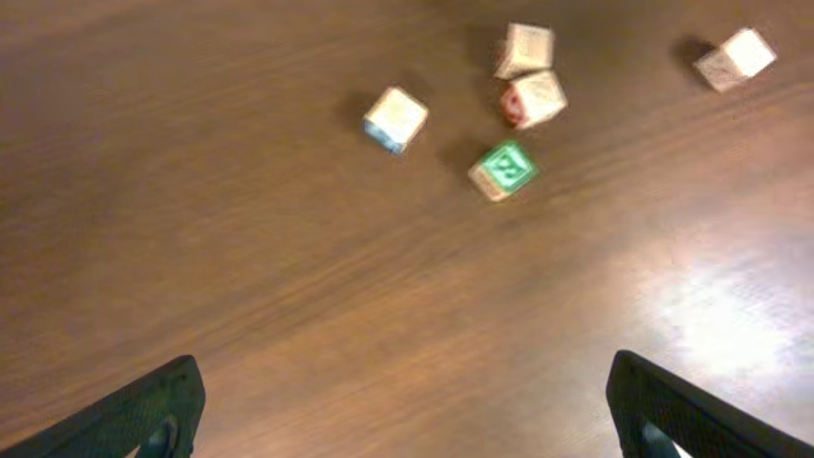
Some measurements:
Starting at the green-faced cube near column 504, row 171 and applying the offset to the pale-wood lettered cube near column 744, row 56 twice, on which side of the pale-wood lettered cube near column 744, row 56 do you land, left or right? Right.
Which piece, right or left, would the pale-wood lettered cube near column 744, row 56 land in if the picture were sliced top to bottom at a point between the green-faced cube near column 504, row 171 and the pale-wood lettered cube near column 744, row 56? Right.
